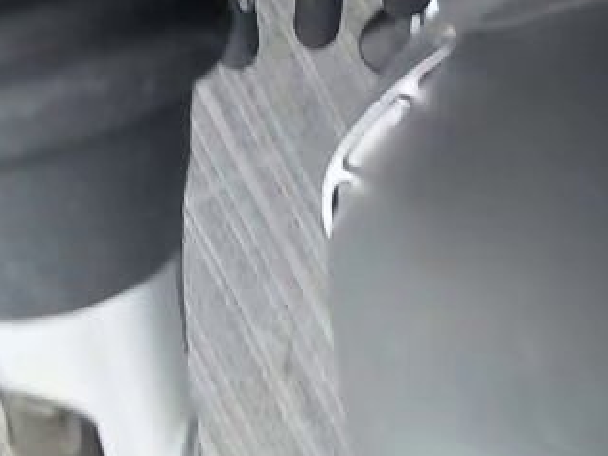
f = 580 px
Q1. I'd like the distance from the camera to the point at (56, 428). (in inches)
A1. Roughly 2.5 in from the viewpoint.

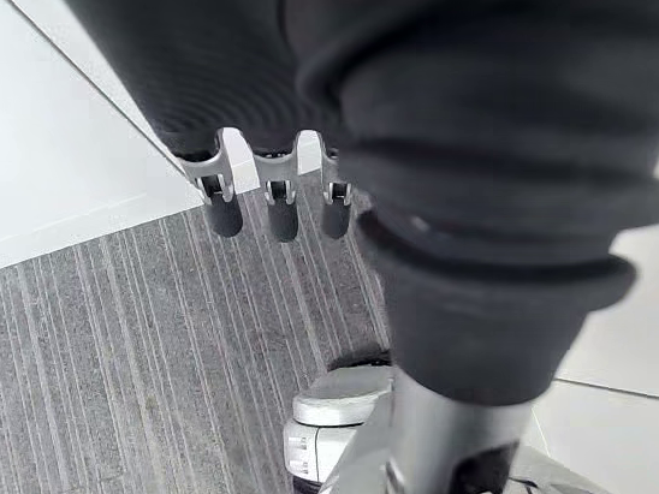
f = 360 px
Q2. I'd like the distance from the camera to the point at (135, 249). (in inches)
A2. Roughly 25.4 in from the viewpoint.

